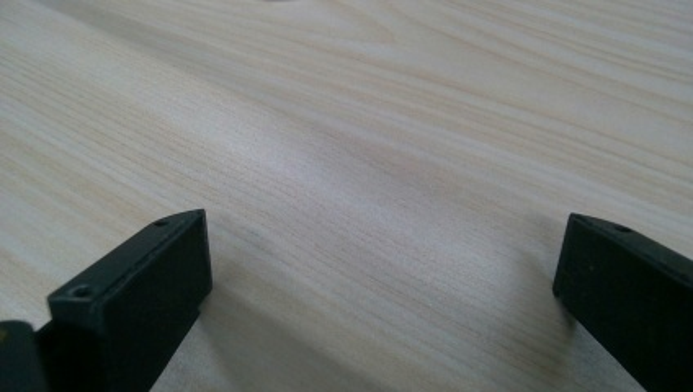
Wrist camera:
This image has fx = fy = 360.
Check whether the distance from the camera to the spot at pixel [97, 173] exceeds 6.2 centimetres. yes
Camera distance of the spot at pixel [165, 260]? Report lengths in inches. 2.6
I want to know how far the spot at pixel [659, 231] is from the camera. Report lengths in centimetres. 10.4
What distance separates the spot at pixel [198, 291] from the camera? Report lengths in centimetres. 8.3
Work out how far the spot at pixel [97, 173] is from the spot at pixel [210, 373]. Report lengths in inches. 2.9
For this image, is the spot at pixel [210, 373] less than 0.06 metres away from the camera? no
